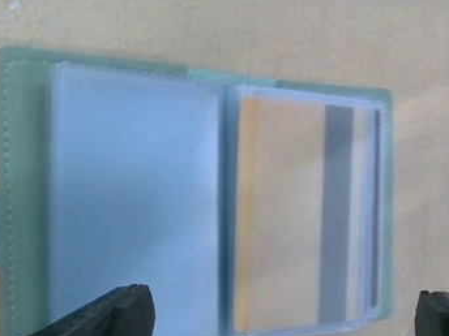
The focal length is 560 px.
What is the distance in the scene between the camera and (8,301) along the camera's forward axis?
0.568 feet

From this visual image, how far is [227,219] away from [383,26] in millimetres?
121

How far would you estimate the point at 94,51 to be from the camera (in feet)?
0.634

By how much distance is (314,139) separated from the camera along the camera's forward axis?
0.213 meters

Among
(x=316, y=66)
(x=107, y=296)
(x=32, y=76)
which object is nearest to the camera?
(x=107, y=296)

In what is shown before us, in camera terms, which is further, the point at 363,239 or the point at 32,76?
the point at 363,239

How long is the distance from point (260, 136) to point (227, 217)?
3.2cm

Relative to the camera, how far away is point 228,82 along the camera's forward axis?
20.1cm

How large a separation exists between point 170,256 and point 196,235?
1.2cm

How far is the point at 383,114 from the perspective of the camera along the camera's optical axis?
0.235m

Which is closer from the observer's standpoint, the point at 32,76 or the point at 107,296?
the point at 107,296

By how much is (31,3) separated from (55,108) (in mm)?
38

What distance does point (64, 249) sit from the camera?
175mm

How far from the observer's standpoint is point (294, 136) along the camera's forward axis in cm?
21.0

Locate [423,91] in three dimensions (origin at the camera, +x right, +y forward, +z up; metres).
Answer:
(0.097, 0.267, 0.038)

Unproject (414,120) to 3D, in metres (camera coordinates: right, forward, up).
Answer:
(0.092, 0.265, 0.023)

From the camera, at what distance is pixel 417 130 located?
26.6 centimetres
